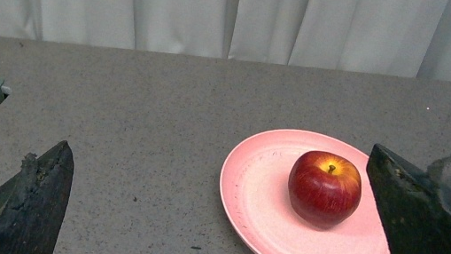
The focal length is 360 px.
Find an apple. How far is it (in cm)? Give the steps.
Location: (323, 187)
Endpoints: (307, 222), (340, 156)
Apparent size = sqrt((340 - 307)**2 + (222 - 156)**2) = 74 px
Physical size ~ 8.3 cm
Depth = focal length * physical size / apparent size = 360 * 8.3 / 74 = 40.4 cm
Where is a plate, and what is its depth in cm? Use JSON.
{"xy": [264, 209], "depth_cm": 42.6}
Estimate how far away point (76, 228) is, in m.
0.39
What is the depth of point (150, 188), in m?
0.45
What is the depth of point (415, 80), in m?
0.73
